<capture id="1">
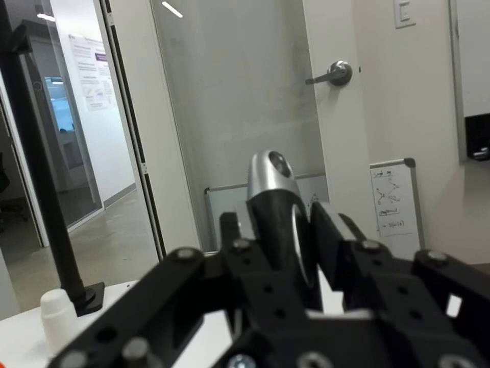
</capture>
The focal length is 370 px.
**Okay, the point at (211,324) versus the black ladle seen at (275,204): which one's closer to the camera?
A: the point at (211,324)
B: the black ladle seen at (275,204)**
B

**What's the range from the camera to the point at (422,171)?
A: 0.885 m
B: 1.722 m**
B

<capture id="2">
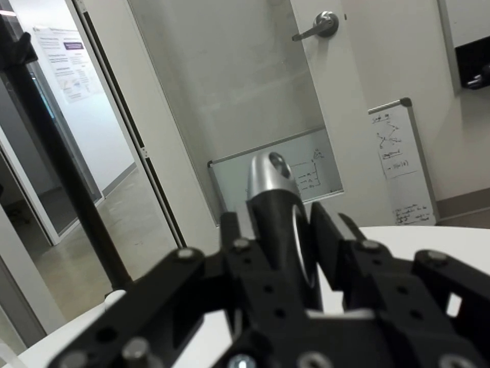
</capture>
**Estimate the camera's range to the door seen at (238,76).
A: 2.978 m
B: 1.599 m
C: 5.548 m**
B

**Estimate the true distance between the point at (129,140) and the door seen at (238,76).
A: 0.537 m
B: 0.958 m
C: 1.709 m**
A

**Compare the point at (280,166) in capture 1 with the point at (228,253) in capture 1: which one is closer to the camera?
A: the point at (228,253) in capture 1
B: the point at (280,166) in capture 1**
A

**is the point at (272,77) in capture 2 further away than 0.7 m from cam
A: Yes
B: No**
A

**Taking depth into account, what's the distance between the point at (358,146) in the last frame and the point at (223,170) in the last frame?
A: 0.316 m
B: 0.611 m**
B

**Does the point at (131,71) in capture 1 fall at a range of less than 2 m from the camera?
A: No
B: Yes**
B

